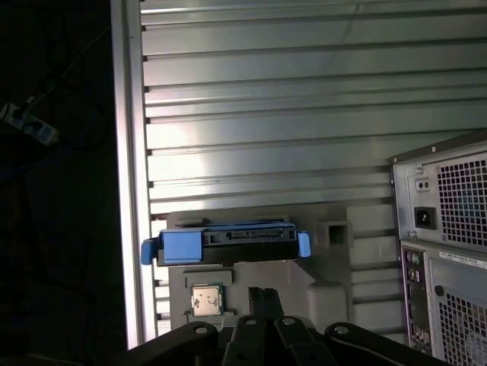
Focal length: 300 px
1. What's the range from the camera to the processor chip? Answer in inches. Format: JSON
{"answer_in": 13.5}
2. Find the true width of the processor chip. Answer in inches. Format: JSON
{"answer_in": 1.4}
